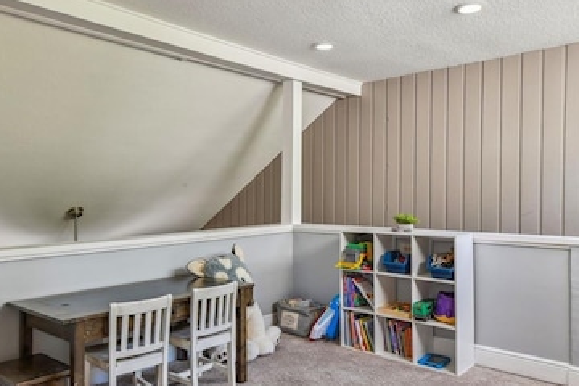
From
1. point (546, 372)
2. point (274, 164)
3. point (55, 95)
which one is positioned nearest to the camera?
point (546, 372)

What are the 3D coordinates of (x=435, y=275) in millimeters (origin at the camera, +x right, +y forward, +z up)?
(1050, 3462, -603)

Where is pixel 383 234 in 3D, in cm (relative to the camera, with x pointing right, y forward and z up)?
(73, 376, -33)

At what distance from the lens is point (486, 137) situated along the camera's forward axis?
4.31 m

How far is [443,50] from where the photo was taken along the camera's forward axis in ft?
13.4

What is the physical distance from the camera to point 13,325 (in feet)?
8.79

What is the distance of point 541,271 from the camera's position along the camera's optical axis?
10.4 feet

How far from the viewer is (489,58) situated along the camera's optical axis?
428 centimetres

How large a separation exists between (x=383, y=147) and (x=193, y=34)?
2279 millimetres

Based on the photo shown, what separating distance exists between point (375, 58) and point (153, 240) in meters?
2.46

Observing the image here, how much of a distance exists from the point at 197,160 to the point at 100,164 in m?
1.04

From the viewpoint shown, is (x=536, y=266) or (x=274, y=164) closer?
(x=536, y=266)

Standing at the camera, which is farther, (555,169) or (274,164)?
(274,164)

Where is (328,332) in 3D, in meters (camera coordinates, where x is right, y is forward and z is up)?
(0.33, 3.99, -1.17)

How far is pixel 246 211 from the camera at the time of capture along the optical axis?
6.18m

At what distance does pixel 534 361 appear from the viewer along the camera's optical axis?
3.16 m

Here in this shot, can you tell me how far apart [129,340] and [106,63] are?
2072mm

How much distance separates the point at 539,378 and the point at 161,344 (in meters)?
2.44

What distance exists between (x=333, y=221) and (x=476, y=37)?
2.43m

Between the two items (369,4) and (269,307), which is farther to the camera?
(269,307)

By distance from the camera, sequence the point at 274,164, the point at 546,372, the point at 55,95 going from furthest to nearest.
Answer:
the point at 274,164, the point at 55,95, the point at 546,372

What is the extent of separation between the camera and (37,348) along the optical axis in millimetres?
2785

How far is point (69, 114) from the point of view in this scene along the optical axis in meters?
3.91
